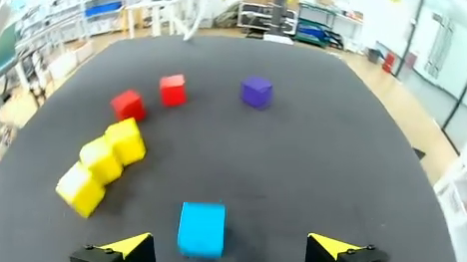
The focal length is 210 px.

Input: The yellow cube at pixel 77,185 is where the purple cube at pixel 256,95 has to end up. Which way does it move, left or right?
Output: Left
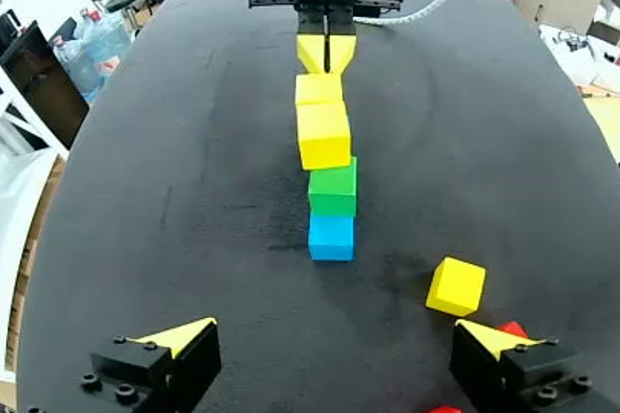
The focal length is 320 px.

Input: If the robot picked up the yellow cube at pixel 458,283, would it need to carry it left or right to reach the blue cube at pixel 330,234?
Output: Left
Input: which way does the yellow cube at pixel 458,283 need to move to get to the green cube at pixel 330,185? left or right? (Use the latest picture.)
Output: Left
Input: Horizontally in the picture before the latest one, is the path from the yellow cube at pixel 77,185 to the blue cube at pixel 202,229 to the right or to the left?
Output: Right
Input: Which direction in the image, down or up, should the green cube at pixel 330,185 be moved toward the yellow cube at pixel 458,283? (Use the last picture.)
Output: Down
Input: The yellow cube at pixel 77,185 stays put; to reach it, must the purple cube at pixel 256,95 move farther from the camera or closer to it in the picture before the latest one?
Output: Closer
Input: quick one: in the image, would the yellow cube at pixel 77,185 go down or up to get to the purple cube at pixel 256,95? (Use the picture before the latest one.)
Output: Up
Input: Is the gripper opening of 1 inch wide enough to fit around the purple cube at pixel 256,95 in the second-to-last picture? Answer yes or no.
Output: No
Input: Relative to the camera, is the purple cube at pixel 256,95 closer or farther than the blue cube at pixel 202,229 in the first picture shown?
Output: Farther
